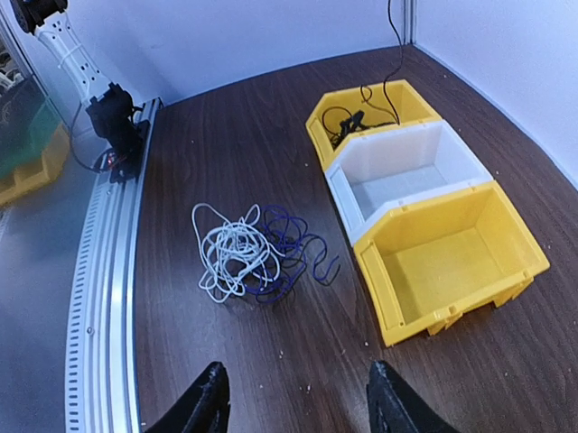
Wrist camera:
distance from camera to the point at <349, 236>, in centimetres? ~34.6 centimetres.
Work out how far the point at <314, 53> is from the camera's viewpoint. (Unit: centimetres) ~74.8 centimetres.
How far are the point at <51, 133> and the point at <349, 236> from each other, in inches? ~29.1 inches.
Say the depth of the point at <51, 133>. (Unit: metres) ~0.578 metres.
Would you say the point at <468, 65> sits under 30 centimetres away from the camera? No.
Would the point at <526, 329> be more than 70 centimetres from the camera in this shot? No.
